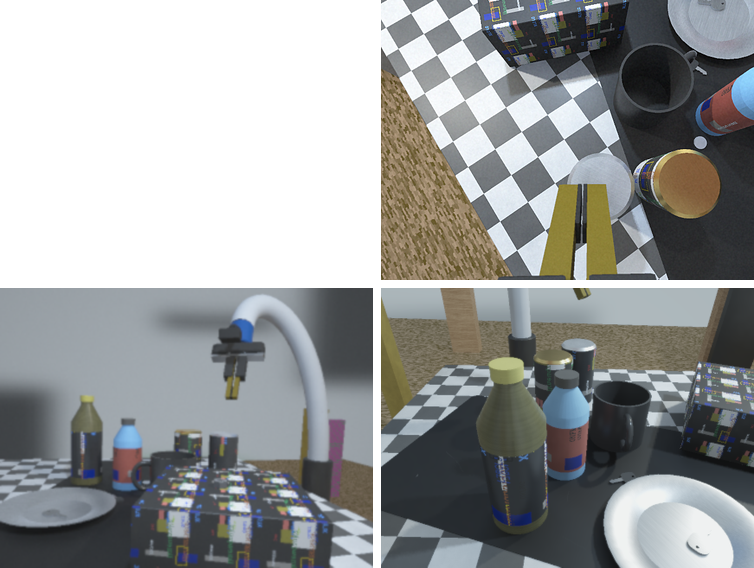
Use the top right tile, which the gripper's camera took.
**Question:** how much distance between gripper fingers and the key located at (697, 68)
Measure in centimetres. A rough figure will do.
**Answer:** Estimated at 32 cm.

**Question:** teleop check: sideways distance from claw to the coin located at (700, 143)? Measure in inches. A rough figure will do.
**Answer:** 7 in right, roughly.

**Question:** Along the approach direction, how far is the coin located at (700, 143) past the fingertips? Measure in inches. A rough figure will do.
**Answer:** 8 in ahead.

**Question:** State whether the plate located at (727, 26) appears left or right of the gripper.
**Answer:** The answer is right.

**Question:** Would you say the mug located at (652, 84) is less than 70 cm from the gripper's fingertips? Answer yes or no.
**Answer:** yes

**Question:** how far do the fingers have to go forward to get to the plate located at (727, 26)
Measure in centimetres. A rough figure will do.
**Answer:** About 30 cm along the axis.

